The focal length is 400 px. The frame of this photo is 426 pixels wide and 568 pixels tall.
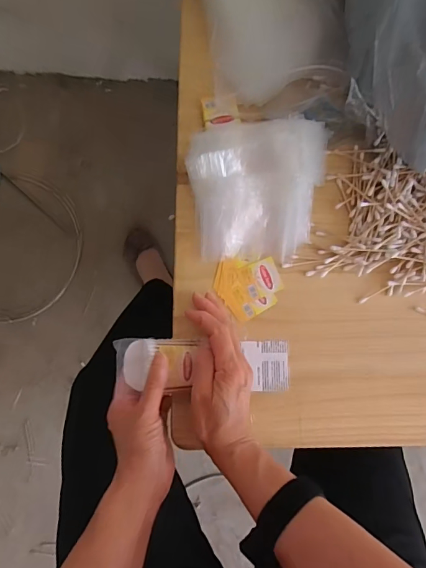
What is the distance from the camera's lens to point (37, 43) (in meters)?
0.894

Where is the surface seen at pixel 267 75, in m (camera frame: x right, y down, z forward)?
(0.061, -0.235, 0.453)

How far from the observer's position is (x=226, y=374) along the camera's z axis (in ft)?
1.204

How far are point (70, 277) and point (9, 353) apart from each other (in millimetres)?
209

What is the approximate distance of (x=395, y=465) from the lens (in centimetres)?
48.1

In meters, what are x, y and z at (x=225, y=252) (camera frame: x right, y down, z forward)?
(0.013, -0.035, 0.444)

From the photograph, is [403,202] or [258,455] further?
[403,202]

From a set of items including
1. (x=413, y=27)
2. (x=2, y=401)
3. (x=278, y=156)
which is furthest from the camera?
(x=2, y=401)

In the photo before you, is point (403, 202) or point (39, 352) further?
point (39, 352)

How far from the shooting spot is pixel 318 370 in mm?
440

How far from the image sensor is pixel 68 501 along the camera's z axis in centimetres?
47.6

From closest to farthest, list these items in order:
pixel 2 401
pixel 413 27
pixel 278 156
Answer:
pixel 413 27
pixel 278 156
pixel 2 401

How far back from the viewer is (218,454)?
36.2 centimetres

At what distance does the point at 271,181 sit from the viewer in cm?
42.8

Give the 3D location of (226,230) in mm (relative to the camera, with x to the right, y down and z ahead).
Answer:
(14, -58, 434)

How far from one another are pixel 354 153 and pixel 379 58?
0.374 ft

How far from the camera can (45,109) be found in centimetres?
94.7

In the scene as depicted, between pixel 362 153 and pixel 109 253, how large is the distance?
62.7cm

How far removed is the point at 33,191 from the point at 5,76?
10.68 inches

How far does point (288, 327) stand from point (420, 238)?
17.3 cm

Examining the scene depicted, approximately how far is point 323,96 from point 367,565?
1.492 ft

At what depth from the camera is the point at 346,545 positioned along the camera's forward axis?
28.1 centimetres

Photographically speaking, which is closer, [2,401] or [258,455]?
[258,455]
